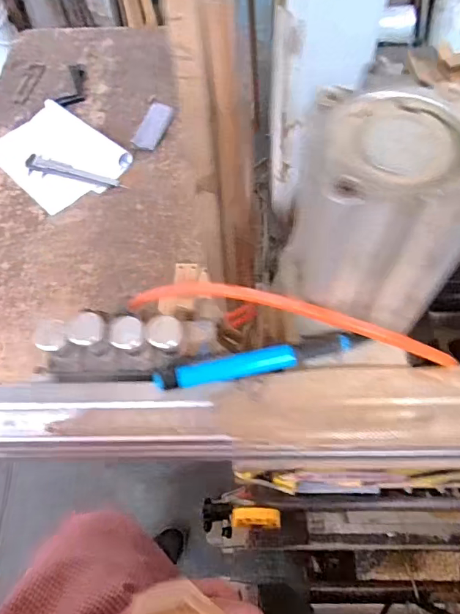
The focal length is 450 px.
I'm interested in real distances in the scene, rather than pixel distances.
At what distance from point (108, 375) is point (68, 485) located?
1.214 m

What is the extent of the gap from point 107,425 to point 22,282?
0.774 metres

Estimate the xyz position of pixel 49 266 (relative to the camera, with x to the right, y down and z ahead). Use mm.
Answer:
(-381, -85, 961)

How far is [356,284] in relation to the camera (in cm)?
22.2

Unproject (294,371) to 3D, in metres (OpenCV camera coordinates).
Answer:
(0.037, 0.036, 0.260)

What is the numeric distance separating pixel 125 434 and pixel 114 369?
38 mm

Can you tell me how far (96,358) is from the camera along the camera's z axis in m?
0.266

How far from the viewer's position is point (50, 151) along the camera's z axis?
110.4 centimetres

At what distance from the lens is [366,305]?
0.240m

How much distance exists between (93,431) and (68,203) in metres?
0.884

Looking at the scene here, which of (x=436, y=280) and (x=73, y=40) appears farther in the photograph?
(x=73, y=40)

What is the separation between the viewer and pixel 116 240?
98.8cm

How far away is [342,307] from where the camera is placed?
0.241 m

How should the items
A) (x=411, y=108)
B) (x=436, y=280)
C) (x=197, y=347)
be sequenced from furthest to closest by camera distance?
(x=197, y=347)
(x=436, y=280)
(x=411, y=108)

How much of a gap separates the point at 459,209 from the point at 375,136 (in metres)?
0.045

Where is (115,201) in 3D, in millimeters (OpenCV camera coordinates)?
(-261, -240, 1036)

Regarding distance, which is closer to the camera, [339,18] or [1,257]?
[339,18]

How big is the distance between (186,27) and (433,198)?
0.174 meters

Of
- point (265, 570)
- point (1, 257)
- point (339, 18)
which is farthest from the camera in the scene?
point (265, 570)

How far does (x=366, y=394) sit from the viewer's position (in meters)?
0.252

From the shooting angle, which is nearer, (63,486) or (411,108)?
(411,108)

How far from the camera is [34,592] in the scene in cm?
48.2

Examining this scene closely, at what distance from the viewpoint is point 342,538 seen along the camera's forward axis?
2.769 feet
